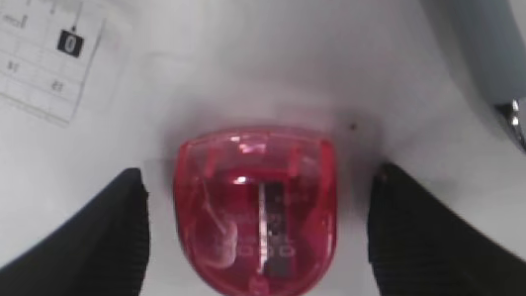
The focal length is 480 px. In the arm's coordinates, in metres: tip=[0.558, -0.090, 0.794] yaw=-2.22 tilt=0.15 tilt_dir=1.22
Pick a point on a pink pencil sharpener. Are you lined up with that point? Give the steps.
Pink pencil sharpener: pixel (256, 214)
Where the gripper would land: (256, 180)
Offset right in the image ~ 0.002 m
Offset up in the image ~ 0.001 m
Image right, in the arm's axes = (cos(yaw), sin(yaw)) = (cos(-2.22), sin(-2.22)) = (-0.605, -0.797)
Image up, in the arm's axes = (-sin(yaw), cos(yaw)) = (0.797, -0.605)
Move = offset right * image right + offset up * image up = 0.002 * (-0.605, -0.797) + 0.001 * (0.797, -0.605) = (0.000, -0.002) m
New position = tip + move = (0.558, -0.090) + (0.000, -0.002) = (0.558, -0.092) m
Length of the move = sqrt(0.000**2 + (-0.002)**2) = 0.002 m
Lined up (within 0.02 m)? 0.002 < 0.02, so yes
